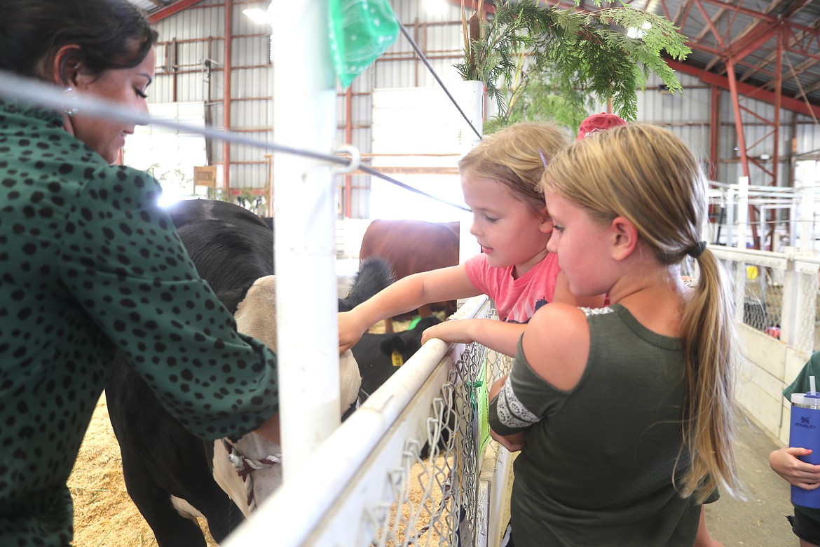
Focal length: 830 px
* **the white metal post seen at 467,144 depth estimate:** 2.80 m
